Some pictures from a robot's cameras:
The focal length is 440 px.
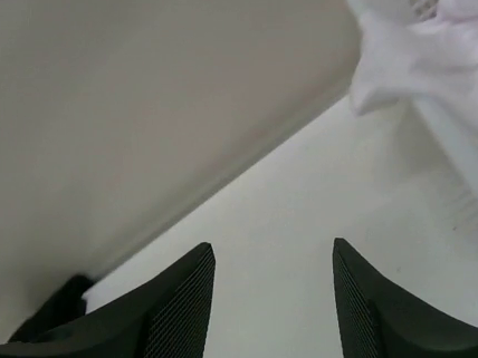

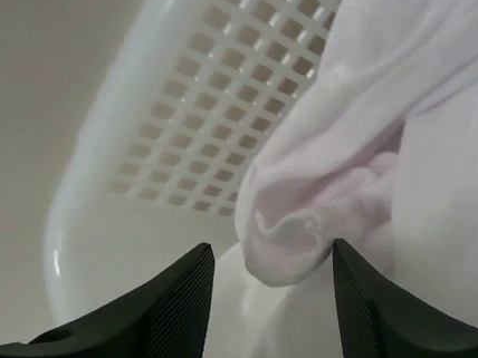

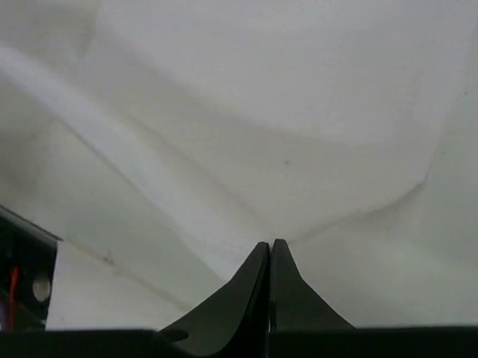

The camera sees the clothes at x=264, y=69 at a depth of thirty-one centimetres.
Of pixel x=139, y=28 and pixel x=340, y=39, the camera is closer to pixel x=340, y=39.
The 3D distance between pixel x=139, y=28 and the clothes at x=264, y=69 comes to fourteen centimetres.
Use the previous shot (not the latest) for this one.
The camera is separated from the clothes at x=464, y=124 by fifteen centimetres.
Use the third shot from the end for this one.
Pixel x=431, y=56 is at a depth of thirty-four centimetres.
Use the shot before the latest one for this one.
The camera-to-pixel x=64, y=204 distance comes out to nineteen centimetres.
